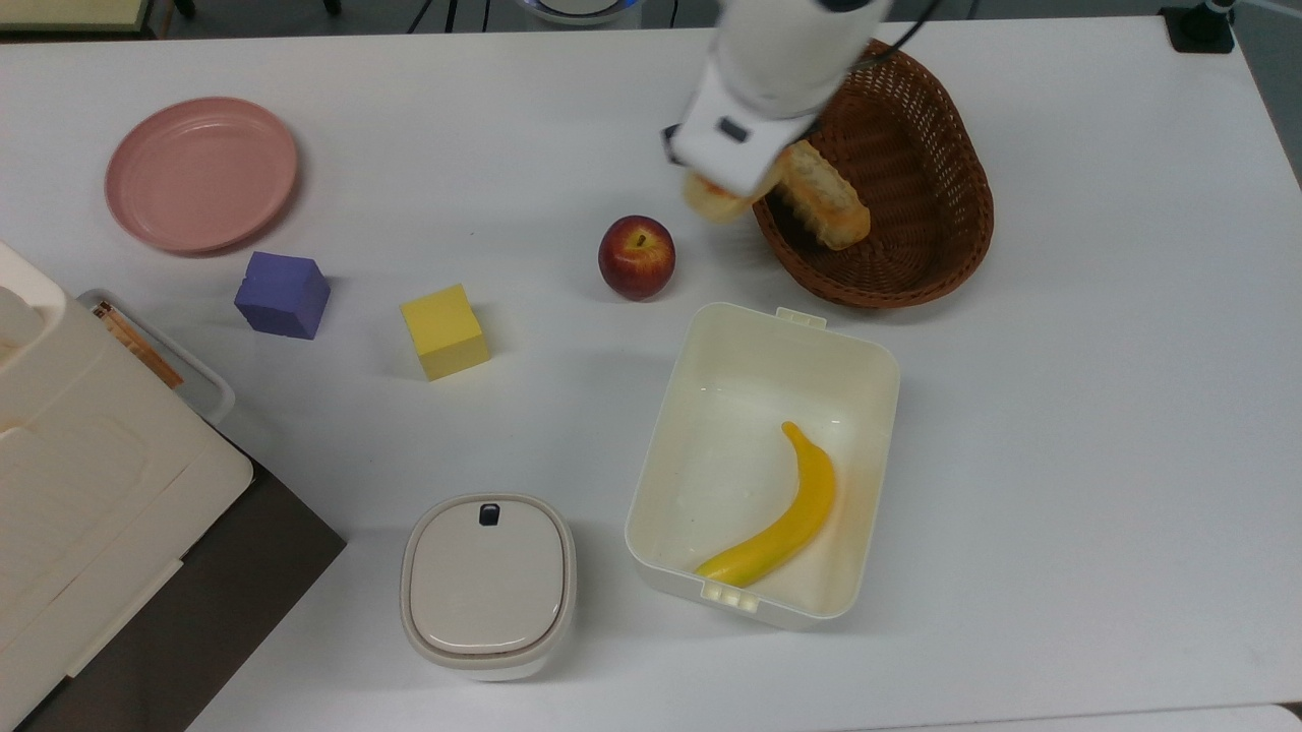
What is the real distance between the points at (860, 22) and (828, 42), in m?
0.019
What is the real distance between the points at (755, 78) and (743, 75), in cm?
1.0
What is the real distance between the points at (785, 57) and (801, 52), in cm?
1.1
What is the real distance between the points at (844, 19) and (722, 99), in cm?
12.6
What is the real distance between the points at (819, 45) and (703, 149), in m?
0.119
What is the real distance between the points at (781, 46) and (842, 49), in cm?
3.4
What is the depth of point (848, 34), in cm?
48.8
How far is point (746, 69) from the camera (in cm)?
56.0
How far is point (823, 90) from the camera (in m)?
0.567
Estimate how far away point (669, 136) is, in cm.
71.6
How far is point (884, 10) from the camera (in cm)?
48.6
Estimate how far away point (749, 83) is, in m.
0.568
